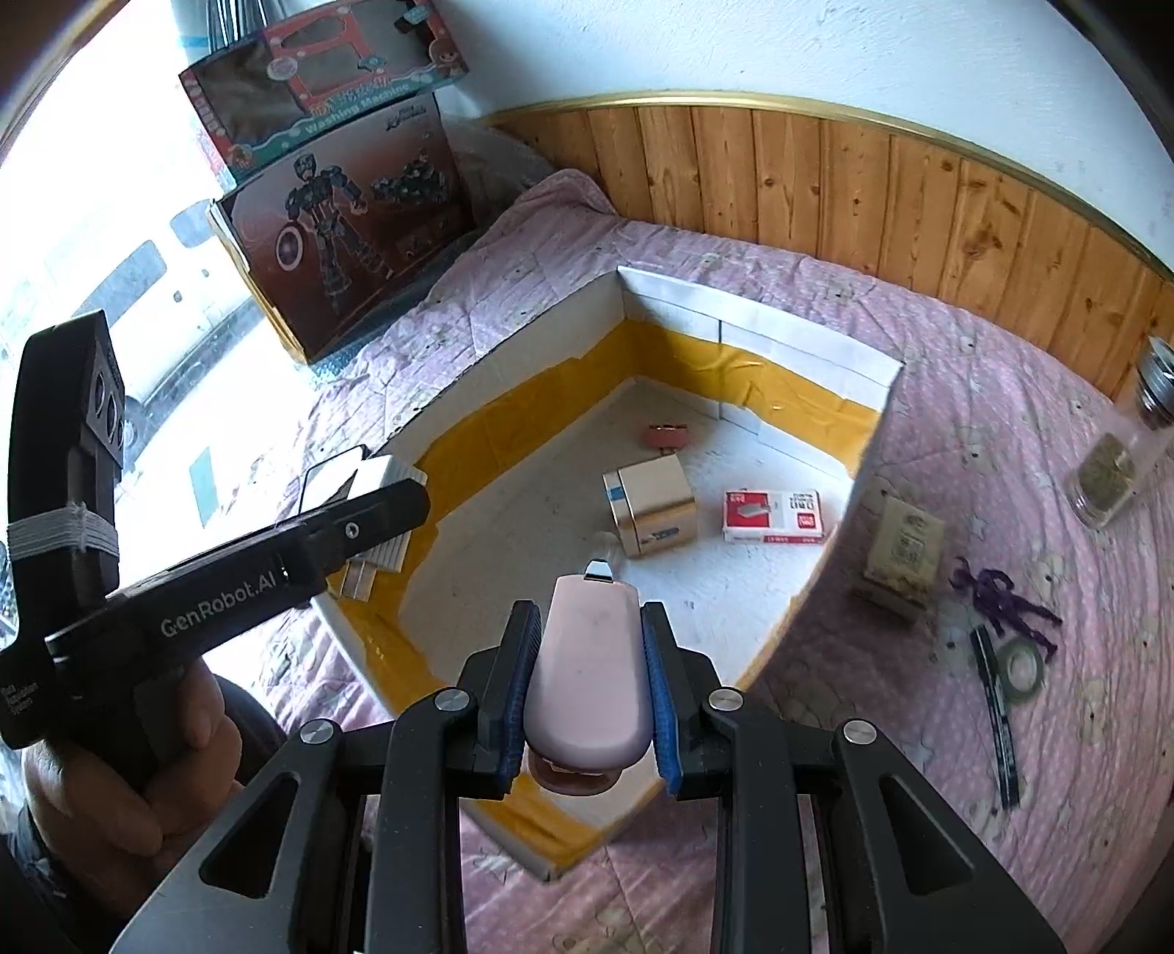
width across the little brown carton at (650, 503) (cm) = 5.1
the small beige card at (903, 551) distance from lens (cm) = 23.8
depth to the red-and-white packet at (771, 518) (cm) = 28.3
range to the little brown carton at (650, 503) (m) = 0.272
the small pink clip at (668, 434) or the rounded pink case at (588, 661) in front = rounded pink case
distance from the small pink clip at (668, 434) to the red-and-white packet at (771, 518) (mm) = 107
